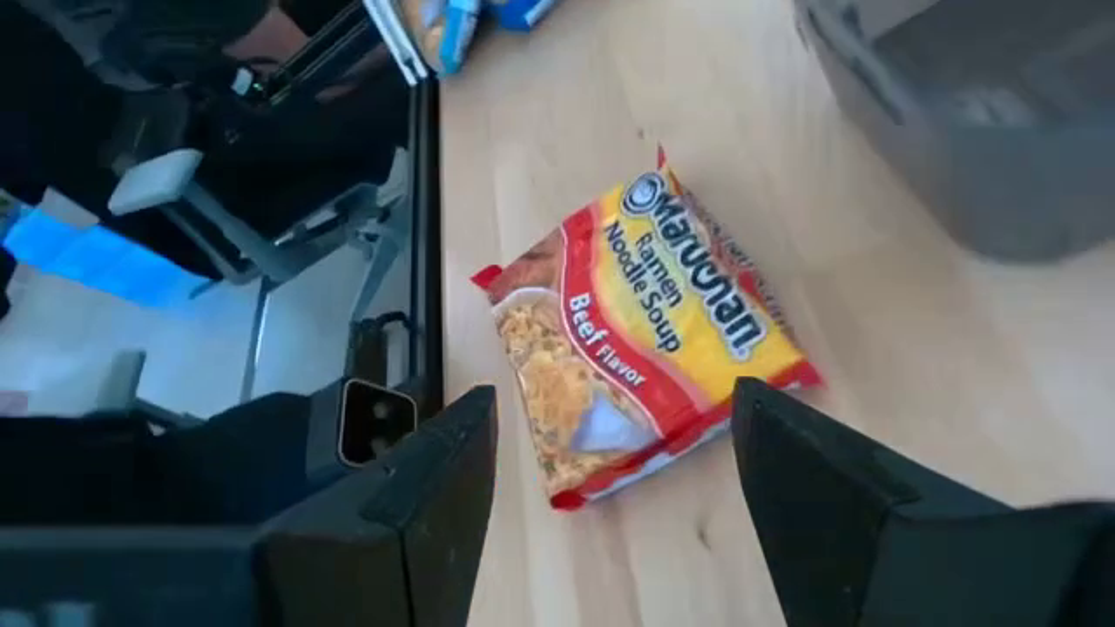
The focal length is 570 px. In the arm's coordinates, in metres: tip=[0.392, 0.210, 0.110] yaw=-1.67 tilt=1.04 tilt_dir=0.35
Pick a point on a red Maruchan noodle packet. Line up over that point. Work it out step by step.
Red Maruchan noodle packet: at (636, 312)
Where the gripper would land: (793, 511)
Error right in the picture ≈ -0.037 m
Error up in the picture ≈ 0.075 m
Picture right, in the arm's axes = (cos(yaw), sin(yaw)) = (cos(-1.67), sin(-1.67)) = (-0.099, -0.995)
Picture up, in the arm's axes = (-sin(yaw), cos(yaw)) = (0.995, -0.099)
Move = error right · picture right + error up · picture up = -0.037 · (-0.099, -0.995) + 0.075 · (0.995, -0.099) = (0.078, 0.029) m
Target = tip + move = (0.392, 0.210) + (0.078, 0.029) = (0.470, 0.239) m
Length of the move = √(0.078² + 0.029²) = 0.083 m
Lined up already (within 0.02 m)? 0.083 ≥ 0.02, so no
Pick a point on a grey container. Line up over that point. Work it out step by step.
Grey container: at (1020, 61)
Where the gripper would land: (793, 511)
Error right in the picture ≈ 0.111 m
Error up in the picture ≈ 0.148 m
Picture right, in the arm's axes = (cos(yaw), sin(yaw)) = (cos(-1.67), sin(-1.67)) = (-0.099, -0.995)
Picture up, in the arm's axes = (-sin(yaw), cos(yaw)) = (0.995, -0.099)
Move = error right · picture right + error up · picture up = 0.111 · (-0.099, -0.995) + 0.148 · (0.995, -0.099) = (0.136, -0.125) m
Target = tip + move = (0.392, 0.210) + (0.136, -0.125) = (0.528, 0.085) m
Length of the move = √(0.136² + (-0.125)²) = 0.185 m
Lined up already (within 0.02 m)? 0.185 ≥ 0.02, so no
